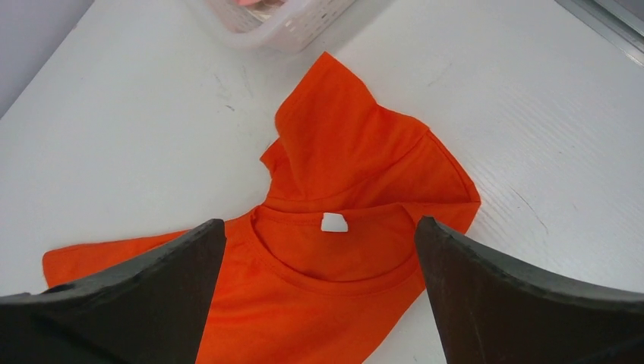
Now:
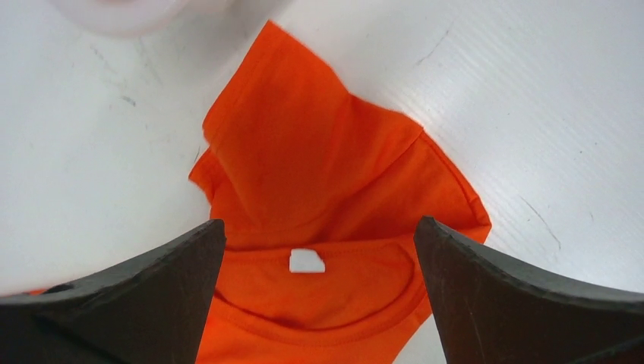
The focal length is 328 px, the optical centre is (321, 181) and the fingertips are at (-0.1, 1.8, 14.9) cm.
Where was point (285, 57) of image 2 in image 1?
[333, 75]
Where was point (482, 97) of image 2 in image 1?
[477, 109]
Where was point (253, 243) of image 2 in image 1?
[297, 207]
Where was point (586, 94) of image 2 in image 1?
[562, 109]
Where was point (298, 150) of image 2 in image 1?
[336, 140]
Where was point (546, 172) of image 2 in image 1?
[532, 168]
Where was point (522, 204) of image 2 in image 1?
[512, 193]
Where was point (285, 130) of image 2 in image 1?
[328, 125]
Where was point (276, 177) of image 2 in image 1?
[320, 158]
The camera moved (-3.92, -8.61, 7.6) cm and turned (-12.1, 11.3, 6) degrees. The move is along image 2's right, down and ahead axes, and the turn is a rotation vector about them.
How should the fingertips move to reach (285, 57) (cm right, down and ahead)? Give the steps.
Same point in image 1: (333, 75)
Lens distortion: small
Corrected for the turn = (333, 75) rotated by (12.1, -11.3, -6) degrees = (249, -8)
Shift in y = -8 − 57 = -65 px
Pixels from centre = -8 − 181 = -189 px
Depth = (focal length × move down − pixels from centre × move ahead) / shift = (328 × (-8.61) − (-189) × 7.6) / (-65) = (-2824.08 − (-1436.4)) / (-65) = -1387.68 / (-65) = 21.3 cm
Right of the camera = (x − centre x) × depth / focal length = (285 − 321) × 21.3 / 328 = -2.3 cm
Down from the camera = (y − centre y) × depth / focal length = (57 − 181) × 21.3 / 328 = -8.1 cm
Offset = (right, down, depth) − fingertips = (-2.3, -8.1, 21.3) − (-0.1, 1.8, 14.9) = (-2.2, -9.9, 6.4) cm
Between the fingers? no
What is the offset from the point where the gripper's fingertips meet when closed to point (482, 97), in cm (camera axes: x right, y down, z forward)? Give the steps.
Same point in image 1: (477, 109)
Lens distortion: small
Corrected for the turn = (477, 109) rotated by (12.1, -11.3, -6) degrees = (400, 27)
Shift in x = 400 − 482 = -82 px
Pixels from centre = 400 − 321 = 79 px
Depth = (focal length × move right − pixels from centre × move ahead) / shift = (328 × (-3.92) − 79 × 7.6) / (-82) = (-1285.76 − 600.4) / (-82) = -1886.16 / (-82) = 23.0 cm
Right of the camera = (x − centre x) × depth / focal length = (482 − 321) × 23.0 / 328 = 11.3 cm
Down from the camera = (y − centre y) × depth / focal length = (97 − 181) × 23.0 / 328 = -5.9 cm
Offset = (right, down, depth) − fingertips = (11.3, -5.9, 23.0) − (-0.1, 1.8, 14.9) = (11.4, -7.7, 8.1) cm
Between the fingers? no
